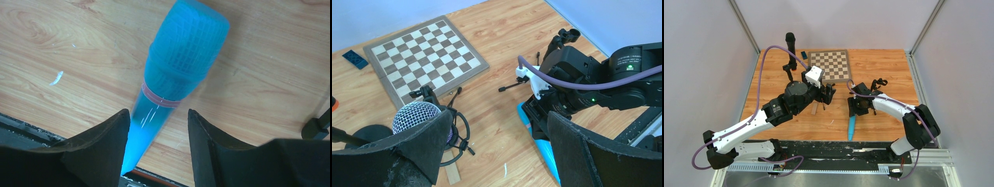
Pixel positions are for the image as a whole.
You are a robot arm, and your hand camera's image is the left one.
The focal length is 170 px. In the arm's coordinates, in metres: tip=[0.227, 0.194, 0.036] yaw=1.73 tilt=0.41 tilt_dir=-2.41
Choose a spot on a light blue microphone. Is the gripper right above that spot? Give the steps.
Light blue microphone: pixel (175, 74)
Spot straight below the gripper: (156, 112)
Offset right in the image ≈ 0.019 m
Offset up in the image ≈ 0.045 m
Image right, in the arm's axes = (cos(yaw), sin(yaw)) = (cos(1.73), sin(1.73)) = (-0.159, 0.987)
Image up, in the arm's axes = (-sin(yaw), cos(yaw)) = (-0.987, -0.159)
Move = offset right * image right + offset up * image up = 0.019 * (-0.159, 0.987) + 0.045 * (-0.987, -0.159) = (-0.047, 0.012) m
Target = tip + move = (0.227, 0.194) + (-0.047, 0.012) = (0.180, 0.206) m
Distance to move = sqrt((-0.047)^2 + 0.012^2) = 0.049 m
Lined up (within 0.02 m)? 0.049 >= 0.02, so no
